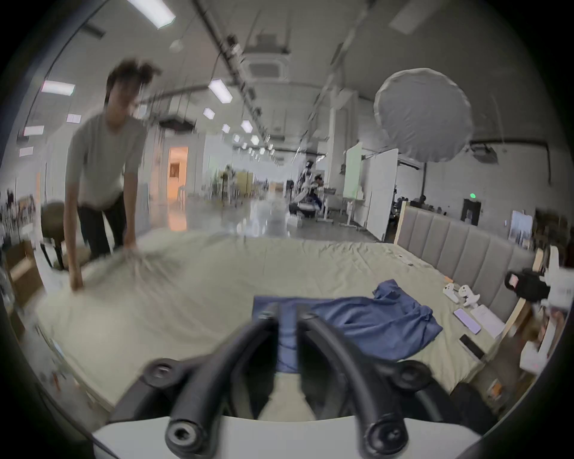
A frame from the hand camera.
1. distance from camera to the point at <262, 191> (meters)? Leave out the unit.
7.317
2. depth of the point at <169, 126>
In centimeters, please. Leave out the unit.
490.7
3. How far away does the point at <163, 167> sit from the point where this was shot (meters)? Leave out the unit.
5.864
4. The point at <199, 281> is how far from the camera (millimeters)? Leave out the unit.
574
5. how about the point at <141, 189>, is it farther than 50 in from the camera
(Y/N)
Y
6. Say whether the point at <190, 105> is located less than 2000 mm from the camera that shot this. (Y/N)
N
